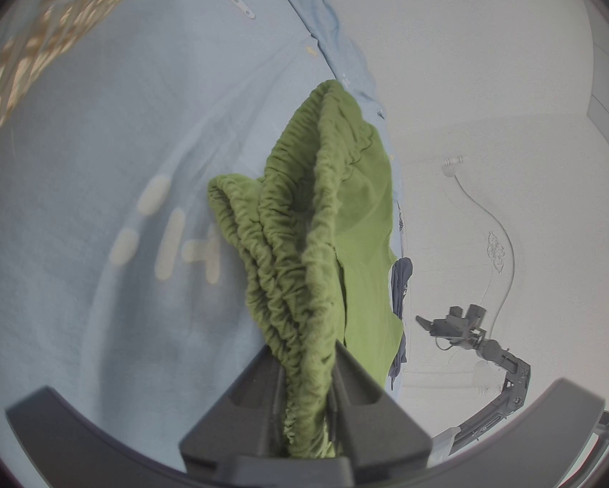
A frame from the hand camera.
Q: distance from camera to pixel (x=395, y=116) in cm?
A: 131.1 cm
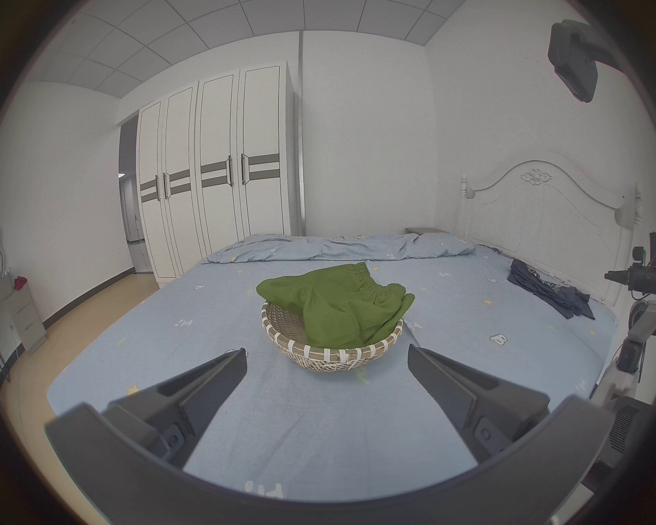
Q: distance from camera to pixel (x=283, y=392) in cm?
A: 24.7 cm
